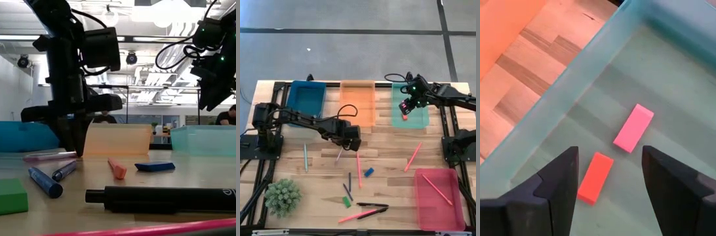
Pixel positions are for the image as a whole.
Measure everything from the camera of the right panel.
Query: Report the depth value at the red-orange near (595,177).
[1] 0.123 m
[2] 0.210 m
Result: 2
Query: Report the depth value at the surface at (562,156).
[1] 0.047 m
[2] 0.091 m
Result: 2
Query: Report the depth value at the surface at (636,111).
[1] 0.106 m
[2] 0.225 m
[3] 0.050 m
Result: 2
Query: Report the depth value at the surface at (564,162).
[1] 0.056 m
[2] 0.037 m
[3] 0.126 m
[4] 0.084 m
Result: 4
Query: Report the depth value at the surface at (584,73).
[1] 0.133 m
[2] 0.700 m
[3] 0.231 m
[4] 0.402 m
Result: 3
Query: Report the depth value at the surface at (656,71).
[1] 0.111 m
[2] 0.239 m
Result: 2
